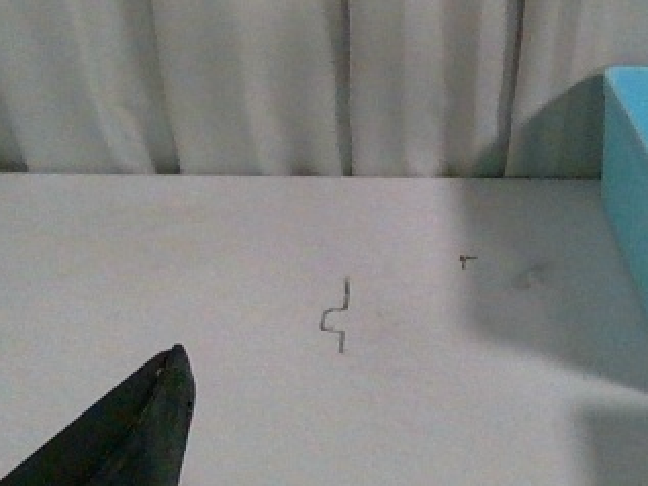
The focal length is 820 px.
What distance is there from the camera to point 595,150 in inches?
23.94

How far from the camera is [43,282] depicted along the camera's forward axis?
56.5cm

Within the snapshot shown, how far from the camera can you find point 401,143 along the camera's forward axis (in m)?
0.626

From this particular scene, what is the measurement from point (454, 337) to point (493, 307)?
3.8 centimetres

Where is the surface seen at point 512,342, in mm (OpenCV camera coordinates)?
(113, 59, 484)

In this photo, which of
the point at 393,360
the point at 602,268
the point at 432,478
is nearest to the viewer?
the point at 432,478

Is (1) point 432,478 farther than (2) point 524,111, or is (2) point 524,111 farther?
(2) point 524,111

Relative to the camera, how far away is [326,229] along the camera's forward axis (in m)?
0.593

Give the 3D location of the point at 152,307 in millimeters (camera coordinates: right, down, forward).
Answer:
(-107, 40, 538)

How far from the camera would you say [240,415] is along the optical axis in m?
0.458

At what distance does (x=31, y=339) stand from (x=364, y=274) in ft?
0.679

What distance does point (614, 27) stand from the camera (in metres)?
0.535

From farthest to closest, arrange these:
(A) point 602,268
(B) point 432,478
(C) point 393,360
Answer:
(A) point 602,268
(C) point 393,360
(B) point 432,478

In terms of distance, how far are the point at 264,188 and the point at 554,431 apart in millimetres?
309

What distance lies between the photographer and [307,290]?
539mm

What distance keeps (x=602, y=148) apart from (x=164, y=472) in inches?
22.38

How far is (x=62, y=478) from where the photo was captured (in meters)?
0.080

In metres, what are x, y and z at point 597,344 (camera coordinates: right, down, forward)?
(0.163, 0.061, 0.475)

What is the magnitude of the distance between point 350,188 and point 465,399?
23.2 centimetres

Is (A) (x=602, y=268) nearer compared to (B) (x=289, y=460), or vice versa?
(B) (x=289, y=460)

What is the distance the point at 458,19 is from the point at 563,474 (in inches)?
12.16

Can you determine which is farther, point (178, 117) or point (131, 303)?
point (178, 117)

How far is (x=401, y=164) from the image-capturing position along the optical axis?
63.8 cm
